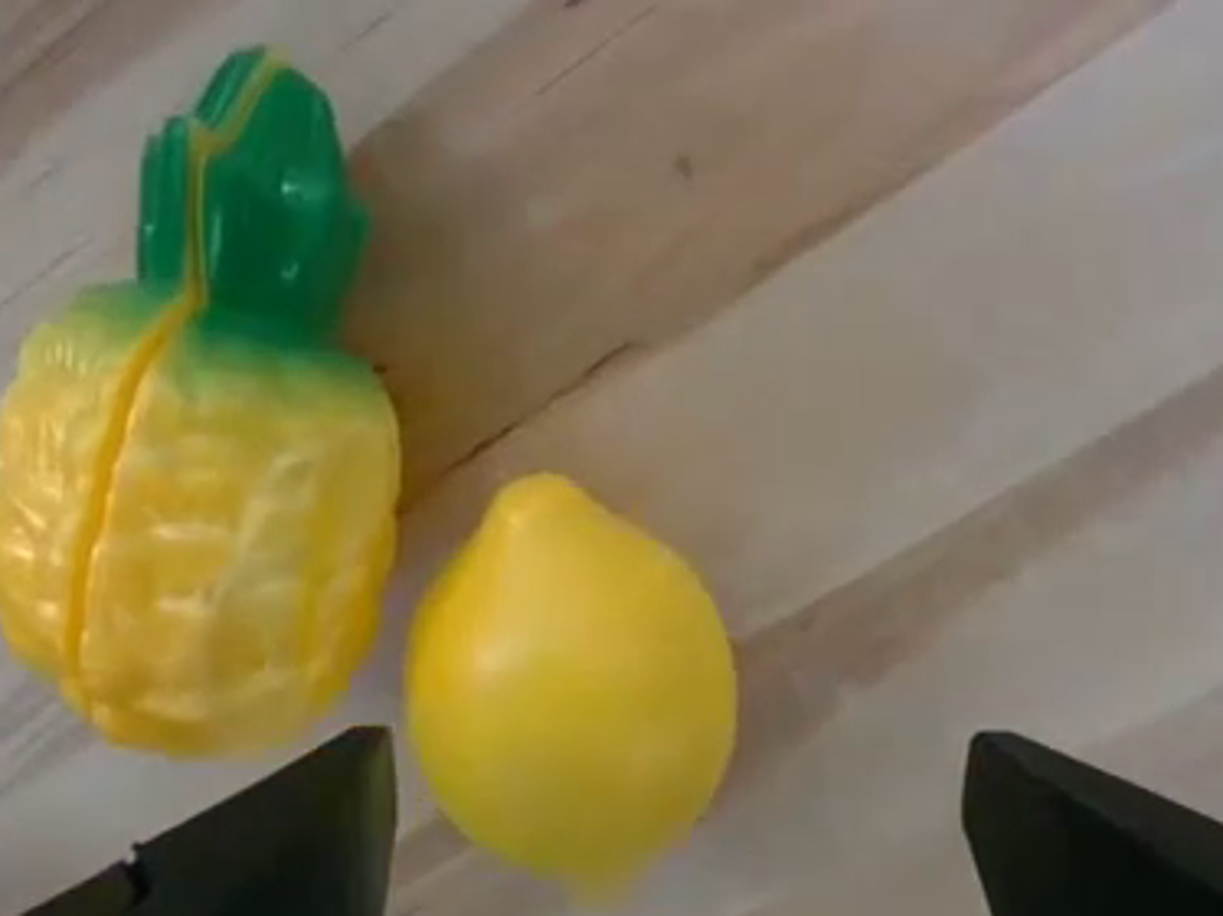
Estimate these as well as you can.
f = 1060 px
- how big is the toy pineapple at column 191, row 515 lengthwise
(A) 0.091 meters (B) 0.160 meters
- (A) 0.091 meters
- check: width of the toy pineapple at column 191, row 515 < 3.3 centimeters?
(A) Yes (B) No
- (B) No
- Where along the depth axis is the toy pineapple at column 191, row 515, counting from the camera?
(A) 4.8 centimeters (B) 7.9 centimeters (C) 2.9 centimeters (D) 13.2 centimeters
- (D) 13.2 centimeters
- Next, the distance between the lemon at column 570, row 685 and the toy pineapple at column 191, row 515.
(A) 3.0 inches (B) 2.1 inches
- (B) 2.1 inches
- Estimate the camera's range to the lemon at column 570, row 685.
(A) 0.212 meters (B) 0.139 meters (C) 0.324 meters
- (B) 0.139 meters
